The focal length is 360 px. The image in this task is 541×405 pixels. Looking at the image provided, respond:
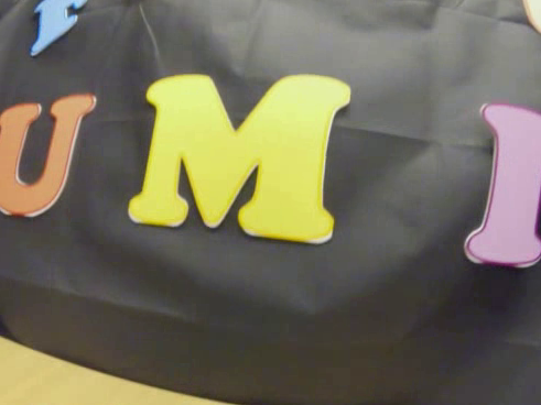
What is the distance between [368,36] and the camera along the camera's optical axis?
586mm

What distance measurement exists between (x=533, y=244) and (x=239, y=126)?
54.6 centimetres

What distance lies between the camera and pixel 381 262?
1.692 ft

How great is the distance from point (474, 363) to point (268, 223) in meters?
0.454

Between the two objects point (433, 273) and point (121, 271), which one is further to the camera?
point (121, 271)

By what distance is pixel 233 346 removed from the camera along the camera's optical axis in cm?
54.5

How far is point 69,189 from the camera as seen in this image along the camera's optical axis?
0.618 meters

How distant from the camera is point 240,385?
544mm

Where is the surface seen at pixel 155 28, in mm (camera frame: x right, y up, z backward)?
(-245, 440, -643)

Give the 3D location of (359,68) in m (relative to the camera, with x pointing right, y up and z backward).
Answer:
(0.148, 0.278, -0.575)

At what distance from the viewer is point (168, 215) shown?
0.587 m

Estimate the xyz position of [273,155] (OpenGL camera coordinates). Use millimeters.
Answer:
(4, 87, -570)

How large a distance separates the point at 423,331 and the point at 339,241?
221mm

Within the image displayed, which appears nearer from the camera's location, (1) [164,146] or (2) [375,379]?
(2) [375,379]

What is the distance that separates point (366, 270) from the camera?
518 millimetres

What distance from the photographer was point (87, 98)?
641 millimetres

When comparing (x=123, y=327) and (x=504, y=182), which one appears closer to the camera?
(x=504, y=182)

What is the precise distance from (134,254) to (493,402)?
73.7 centimetres

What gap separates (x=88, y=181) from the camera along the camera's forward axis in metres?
0.607

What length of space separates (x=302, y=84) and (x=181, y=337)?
1.768ft

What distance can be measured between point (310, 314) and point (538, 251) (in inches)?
16.32
